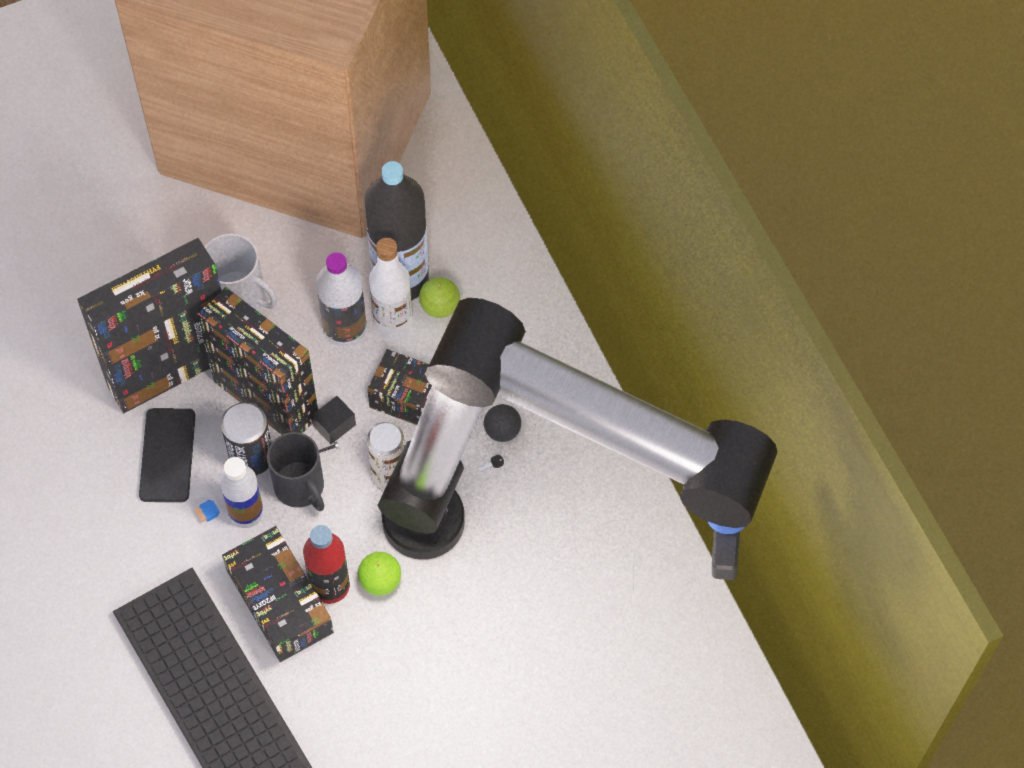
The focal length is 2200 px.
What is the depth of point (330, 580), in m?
3.102
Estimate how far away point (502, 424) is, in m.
3.253
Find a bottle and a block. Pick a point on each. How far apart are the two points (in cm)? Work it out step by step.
Bottle: at (326, 565), depth ~ 305.9 cm
Block: at (333, 420), depth ~ 327.0 cm
Gap in the image plane ~ 19.8 cm
Depth gap = 327.0 - 305.9 = 21.1 cm
Straight-line distance = sqrt(gap in the image plane**2 + depth gap**2) = sqrt(19.8**2 + 21.1**2) = 28.9 cm
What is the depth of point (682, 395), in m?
3.379
